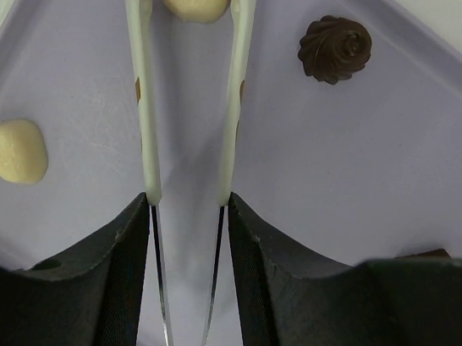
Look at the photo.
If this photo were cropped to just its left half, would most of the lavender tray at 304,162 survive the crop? No.
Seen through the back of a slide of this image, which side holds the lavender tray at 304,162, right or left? Left.
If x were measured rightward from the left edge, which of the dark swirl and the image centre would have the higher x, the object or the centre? The object.
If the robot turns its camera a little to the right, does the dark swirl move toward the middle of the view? Yes.
